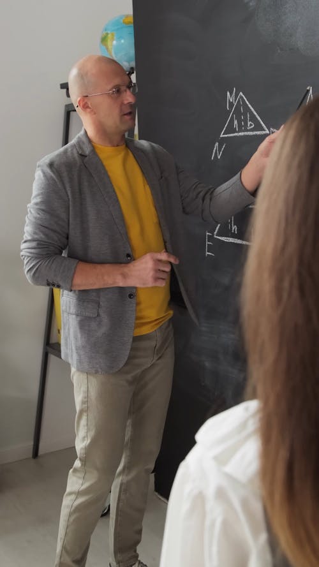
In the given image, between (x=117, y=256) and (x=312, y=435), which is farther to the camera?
(x=117, y=256)

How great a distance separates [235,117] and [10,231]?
1.42m

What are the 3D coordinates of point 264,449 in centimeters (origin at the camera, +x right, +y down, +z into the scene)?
(11, 17, 69)

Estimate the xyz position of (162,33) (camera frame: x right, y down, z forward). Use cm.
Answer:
(1, -91, 243)

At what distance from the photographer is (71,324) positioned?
209 centimetres

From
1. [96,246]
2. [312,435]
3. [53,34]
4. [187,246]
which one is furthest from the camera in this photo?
[53,34]

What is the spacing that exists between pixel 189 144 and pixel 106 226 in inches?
22.1

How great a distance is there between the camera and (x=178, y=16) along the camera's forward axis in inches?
92.5

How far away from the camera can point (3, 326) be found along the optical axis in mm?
3248

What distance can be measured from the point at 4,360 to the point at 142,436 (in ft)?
4.14

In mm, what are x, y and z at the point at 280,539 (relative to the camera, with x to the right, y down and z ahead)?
(124, 263, 685)

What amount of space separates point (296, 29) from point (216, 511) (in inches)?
61.0

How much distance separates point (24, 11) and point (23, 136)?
0.57 meters

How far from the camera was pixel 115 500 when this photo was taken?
7.39 ft

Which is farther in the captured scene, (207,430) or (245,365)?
(245,365)

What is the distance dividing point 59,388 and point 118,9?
6.46 ft

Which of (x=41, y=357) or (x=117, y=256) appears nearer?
(x=117, y=256)

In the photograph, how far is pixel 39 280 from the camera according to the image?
2.01m

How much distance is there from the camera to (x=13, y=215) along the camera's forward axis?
3.17m

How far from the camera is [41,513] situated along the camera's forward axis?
2.80m

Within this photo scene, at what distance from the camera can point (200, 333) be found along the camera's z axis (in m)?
2.50

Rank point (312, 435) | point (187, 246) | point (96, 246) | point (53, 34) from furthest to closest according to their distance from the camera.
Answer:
point (53, 34) → point (187, 246) → point (96, 246) → point (312, 435)

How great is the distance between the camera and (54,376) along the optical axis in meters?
3.44
